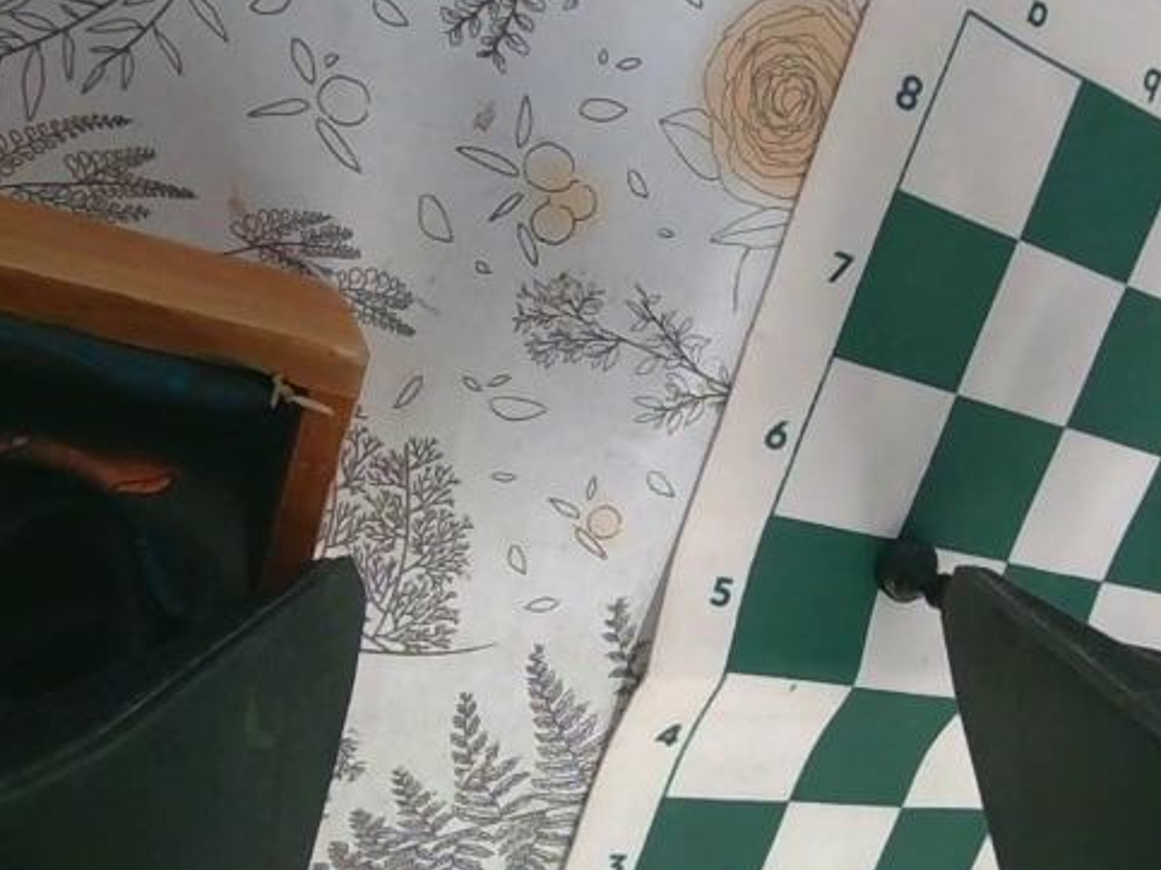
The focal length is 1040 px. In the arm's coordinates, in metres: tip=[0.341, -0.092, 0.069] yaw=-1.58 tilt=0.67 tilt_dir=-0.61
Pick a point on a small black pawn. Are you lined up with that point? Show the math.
Small black pawn: pixel (909, 568)
Spot straight below the gripper: (528, 454)
Gap right in the image ≈ 0.088 m
Gap up in the image ≈ -0.038 m
Image right, in the arm's axes = (cos(yaw), sin(yaw)) = (cos(-1.58), sin(-1.58)) = (-0.009, -1.000)
Image up, in the arm's axes = (-sin(yaw), cos(yaw)) = (1.000, -0.009)
Move = gap right × image right + gap up × image up = 0.088 × (-0.009, -1.000) + (-0.038) × (1.000, -0.009) = (-0.039, -0.088) m
Target = tip + move = (0.341, -0.092) + (-0.039, -0.088) = (0.302, -0.180) m
Distance to move = √((-0.039)² + (-0.088)²) = 0.096 m
Lined up (within 0.02 m)? 0.096 ≥ 0.02, so no
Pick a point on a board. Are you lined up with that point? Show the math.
Board: pixel (1128, 292)
Spot straight below the gripper: (528, 454)
Gap right in the image ≈ 0.150 m
Gap up in the image ≈ 0.022 m
Image right, in the arm's axes = (cos(yaw), sin(yaw)) = (cos(-1.58), sin(-1.58)) = (-0.009, -1.000)
Image up, in the arm's axes = (-sin(yaw), cos(yaw)) = (1.000, -0.009)
Move = gap right × image right + gap up × image up = 0.150 × (-0.009, -1.000) + 0.022 × (1.000, -0.009) = (0.021, -0.150) m
Target = tip + move = (0.341, -0.092) + (0.021, -0.150) = (0.362, -0.242) m
Distance to move = √(0.021² + (-0.150)²) = 0.151 m
Lined up (within 0.02 m)? 0.151 ≥ 0.02, so no
